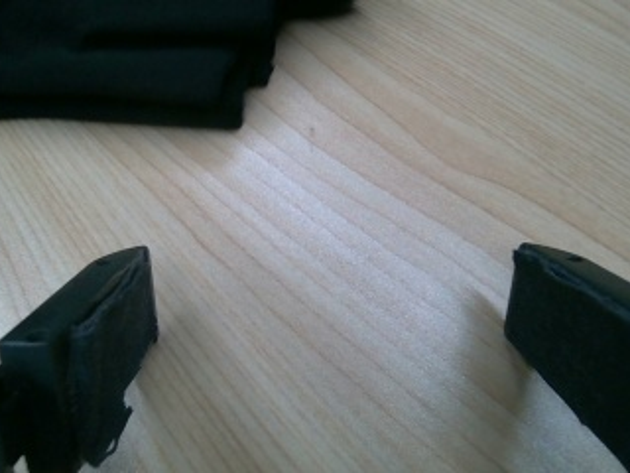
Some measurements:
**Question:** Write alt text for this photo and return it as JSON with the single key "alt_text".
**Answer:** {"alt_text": "Two dark gripper fingers above a light wood-grain surface, with folded black fabric at the top left."}

**Question:** How much farther from the camera is the spot at (373, 38) than the spot at (457, 217)? Measure in centimetres. No need to be exact.
**Answer:** by 3 cm

**Question:** How far is the point at pixel (75, 60) from me, looking through this camera? Measure in centimetres. No need to be exact.
**Answer:** Its depth is about 12 cm.

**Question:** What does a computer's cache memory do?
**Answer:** It keeps frequently used data close to the processor so it can be accessed more quickly.

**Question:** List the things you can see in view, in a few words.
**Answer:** Black folded fabric, wood-grain surface, two gripper fingers

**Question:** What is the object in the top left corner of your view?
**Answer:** It is a piece of black material that looks like folded fabric.

**Question:** Is the spot at (38, 255) set back farther from the camera than the spot at (516, 164)?
**Answer:** no

**Question:** What's the camera depth reading for the spot at (467, 371)? Measure in centimetres. No need to be exact.
**Answer:** It's roughly 10 cm from the lens.

